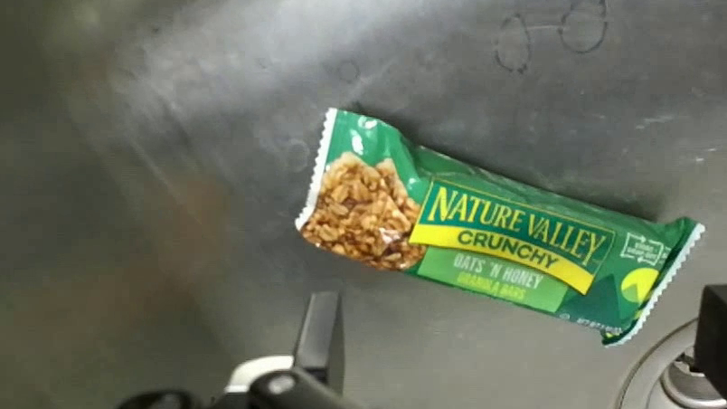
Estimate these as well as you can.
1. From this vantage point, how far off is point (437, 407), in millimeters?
279 millimeters
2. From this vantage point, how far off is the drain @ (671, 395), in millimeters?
291 millimeters
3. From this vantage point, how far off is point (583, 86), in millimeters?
223 millimeters
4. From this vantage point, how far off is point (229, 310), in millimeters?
260 millimeters
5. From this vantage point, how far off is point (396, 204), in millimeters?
220 millimeters
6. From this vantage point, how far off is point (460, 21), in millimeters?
216 millimeters
